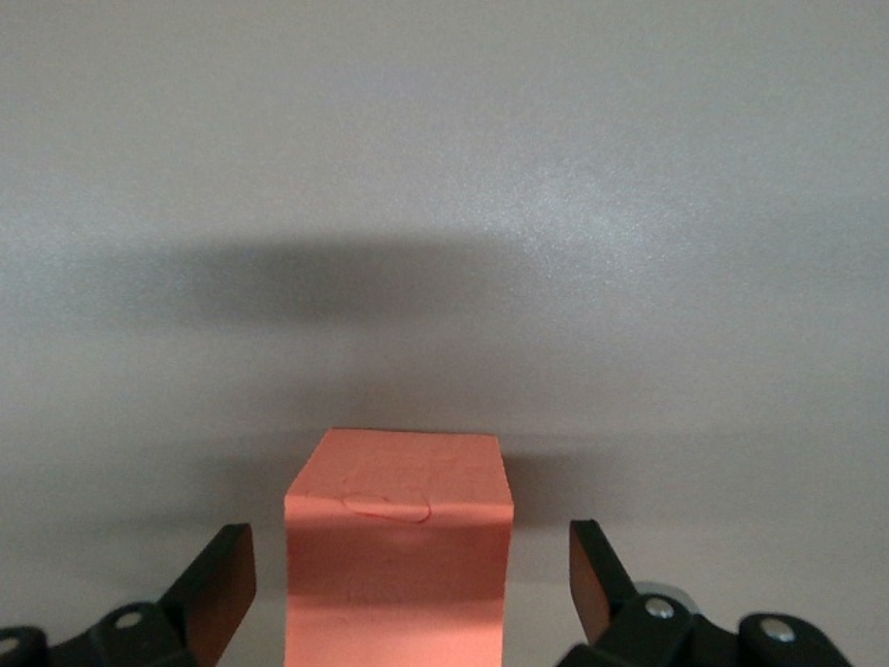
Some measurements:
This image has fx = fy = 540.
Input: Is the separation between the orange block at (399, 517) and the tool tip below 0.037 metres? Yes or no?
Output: Yes
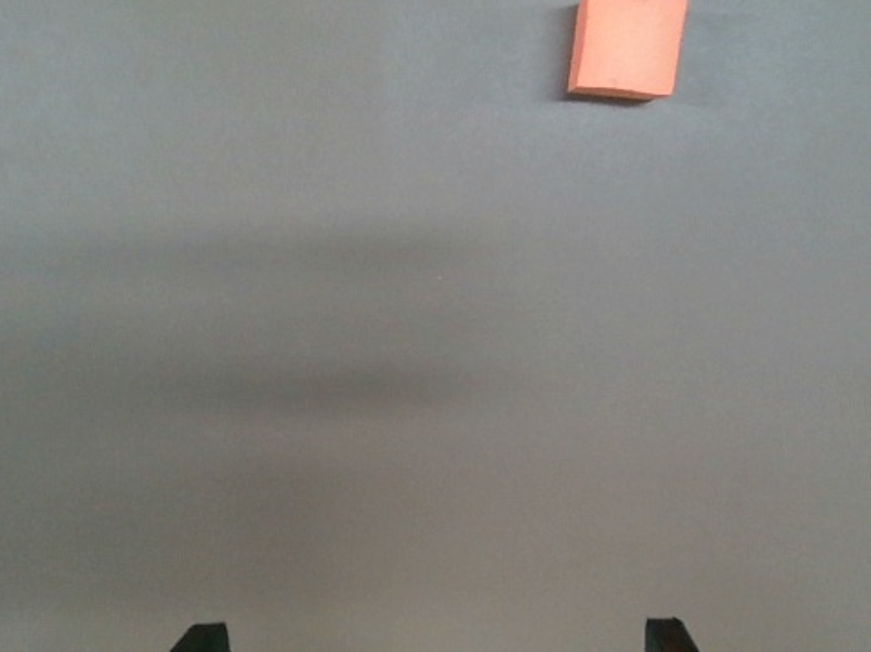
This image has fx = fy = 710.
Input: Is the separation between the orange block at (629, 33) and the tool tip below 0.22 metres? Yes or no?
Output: No
